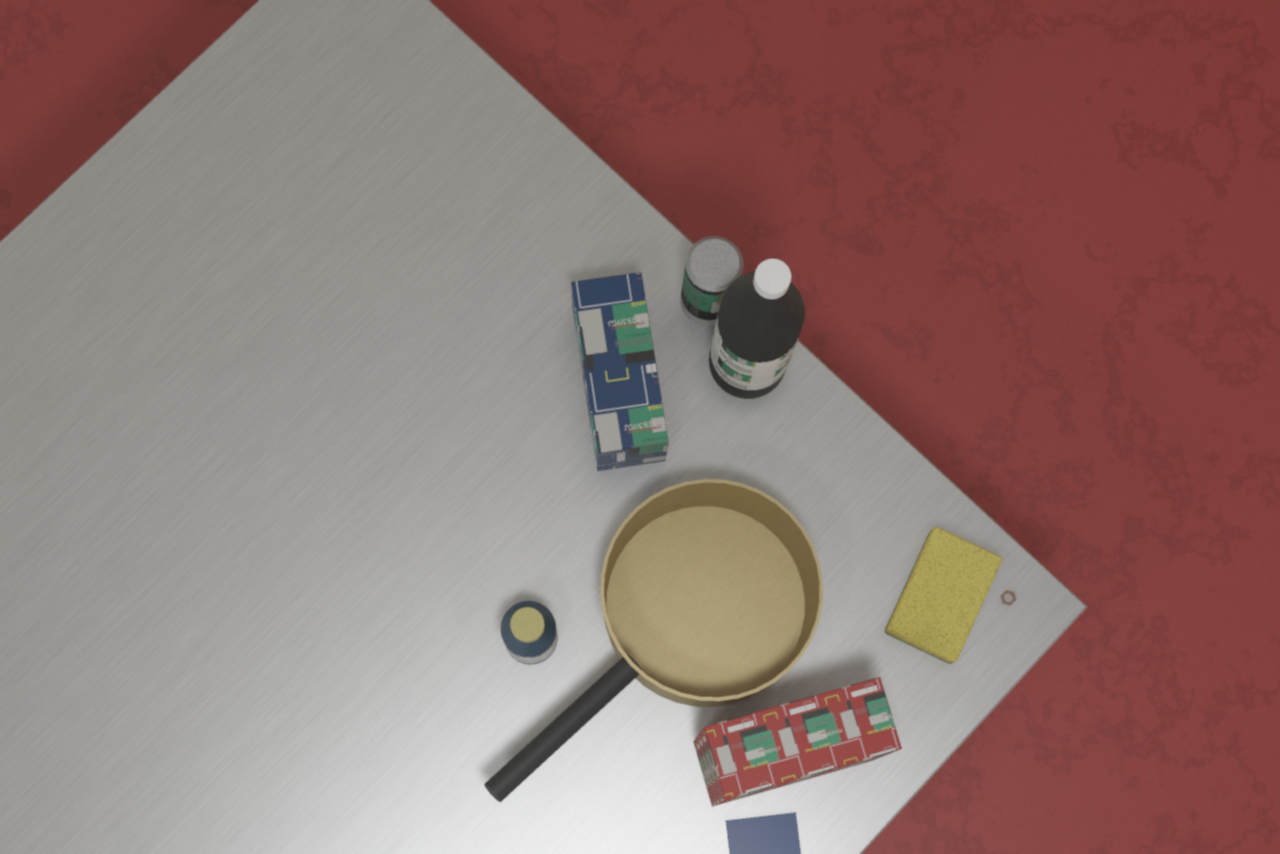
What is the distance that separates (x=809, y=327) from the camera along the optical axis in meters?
2.864

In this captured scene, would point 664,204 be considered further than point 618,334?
Yes

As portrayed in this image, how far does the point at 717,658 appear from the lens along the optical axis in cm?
200.7

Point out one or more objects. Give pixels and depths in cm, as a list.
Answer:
- bottle (756, 331): 185.7 cm
- can (708, 277): 194.8 cm

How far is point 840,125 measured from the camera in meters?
2.924

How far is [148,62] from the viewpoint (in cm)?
292.2

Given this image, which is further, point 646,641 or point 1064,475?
point 1064,475

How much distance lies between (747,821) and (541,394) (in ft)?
1.477

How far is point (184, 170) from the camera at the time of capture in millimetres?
2099

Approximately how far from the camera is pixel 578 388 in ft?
6.765

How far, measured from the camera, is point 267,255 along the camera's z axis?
6.833 feet

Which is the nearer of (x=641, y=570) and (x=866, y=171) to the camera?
(x=641, y=570)

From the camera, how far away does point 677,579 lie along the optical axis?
202.2 centimetres

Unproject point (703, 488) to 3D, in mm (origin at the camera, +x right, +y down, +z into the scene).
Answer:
(58, 56, 1955)

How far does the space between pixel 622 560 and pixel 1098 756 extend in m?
0.998

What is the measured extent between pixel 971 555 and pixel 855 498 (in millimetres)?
123

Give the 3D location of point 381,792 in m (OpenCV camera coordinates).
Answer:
(-0.240, 0.339, 1.980)

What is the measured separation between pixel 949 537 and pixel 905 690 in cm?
15.0
